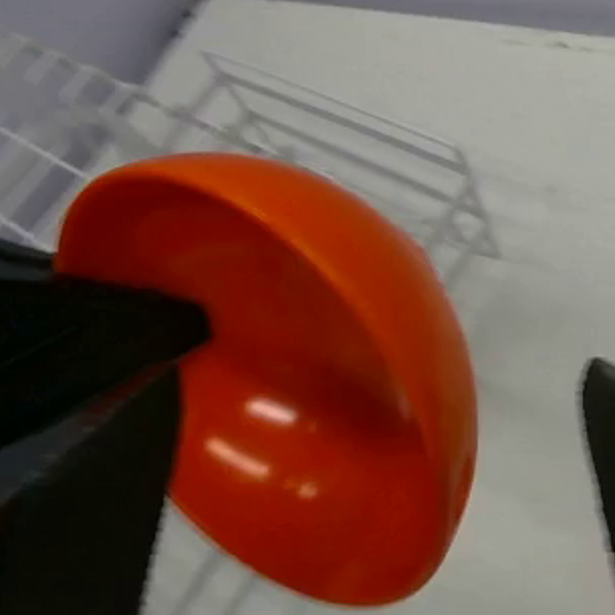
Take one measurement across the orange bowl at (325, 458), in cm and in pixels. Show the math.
Physical span ≈ 10.6 cm
Opposite edges: (188, 155), (407, 593)
Apparent span = √((407 − 188)² + (593 − 155)²) = 490 px
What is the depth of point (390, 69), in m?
0.746
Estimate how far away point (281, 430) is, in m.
0.225
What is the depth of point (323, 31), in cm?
80.4
